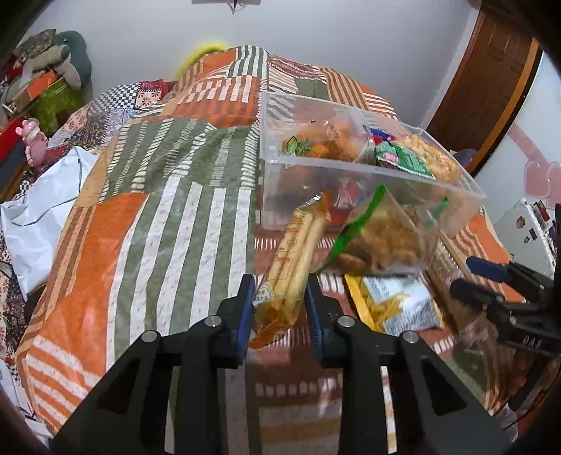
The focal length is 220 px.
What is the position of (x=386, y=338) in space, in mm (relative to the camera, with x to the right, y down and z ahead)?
(39, 43, 66)

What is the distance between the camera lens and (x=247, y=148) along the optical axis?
9.57 inches

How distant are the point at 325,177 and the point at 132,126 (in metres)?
0.27

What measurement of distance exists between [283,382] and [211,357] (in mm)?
67

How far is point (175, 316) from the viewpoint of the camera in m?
0.12

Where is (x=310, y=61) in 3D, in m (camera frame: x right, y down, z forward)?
(0.203, -1.164, 1.189)

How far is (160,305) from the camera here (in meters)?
0.12

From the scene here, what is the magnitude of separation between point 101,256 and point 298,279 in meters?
0.19

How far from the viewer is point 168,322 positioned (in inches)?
4.52

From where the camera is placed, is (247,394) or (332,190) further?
(332,190)

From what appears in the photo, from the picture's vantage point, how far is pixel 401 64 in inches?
47.72

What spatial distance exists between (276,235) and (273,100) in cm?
16.7

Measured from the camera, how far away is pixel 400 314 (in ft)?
0.39

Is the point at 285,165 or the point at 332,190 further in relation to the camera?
the point at 332,190

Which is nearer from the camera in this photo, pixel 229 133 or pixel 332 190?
pixel 332 190

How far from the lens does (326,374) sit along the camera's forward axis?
0.11 meters

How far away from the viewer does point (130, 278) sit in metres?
0.13

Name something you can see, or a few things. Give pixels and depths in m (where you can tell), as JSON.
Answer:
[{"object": "clear plastic bin", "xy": [351, 195]}, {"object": "green-edged bag", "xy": [374, 242], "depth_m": 0.128}, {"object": "white plastic bag", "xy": [39, 217]}]
